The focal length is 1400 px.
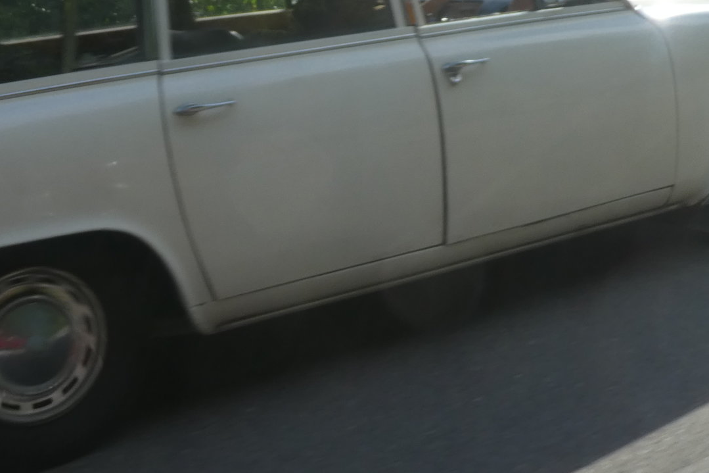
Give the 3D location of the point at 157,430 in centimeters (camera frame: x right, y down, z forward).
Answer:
(-60, 59, 436)

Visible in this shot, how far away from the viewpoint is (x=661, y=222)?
20.7 ft

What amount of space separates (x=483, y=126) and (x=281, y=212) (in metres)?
0.85

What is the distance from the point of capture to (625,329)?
4.98 meters

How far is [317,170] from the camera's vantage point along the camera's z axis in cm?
437

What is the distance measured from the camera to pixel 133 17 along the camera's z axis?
4.19 m

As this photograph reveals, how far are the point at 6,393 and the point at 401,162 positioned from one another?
1441mm

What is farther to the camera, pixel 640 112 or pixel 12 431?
pixel 640 112

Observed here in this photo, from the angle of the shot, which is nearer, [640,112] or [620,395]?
[620,395]

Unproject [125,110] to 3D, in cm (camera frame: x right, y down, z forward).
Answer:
(-67, -37, 405)

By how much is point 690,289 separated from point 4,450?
269 centimetres

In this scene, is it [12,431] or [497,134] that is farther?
[497,134]

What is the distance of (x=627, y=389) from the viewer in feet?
14.5

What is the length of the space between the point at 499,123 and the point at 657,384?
1018 millimetres

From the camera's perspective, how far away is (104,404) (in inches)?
163

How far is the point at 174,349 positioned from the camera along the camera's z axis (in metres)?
5.12

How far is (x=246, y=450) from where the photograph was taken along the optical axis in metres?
4.14

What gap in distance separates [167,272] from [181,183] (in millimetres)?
279

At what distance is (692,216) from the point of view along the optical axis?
19.1ft

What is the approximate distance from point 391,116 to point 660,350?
121 cm

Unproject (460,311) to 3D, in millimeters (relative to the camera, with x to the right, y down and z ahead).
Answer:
(397, 278, 5299)
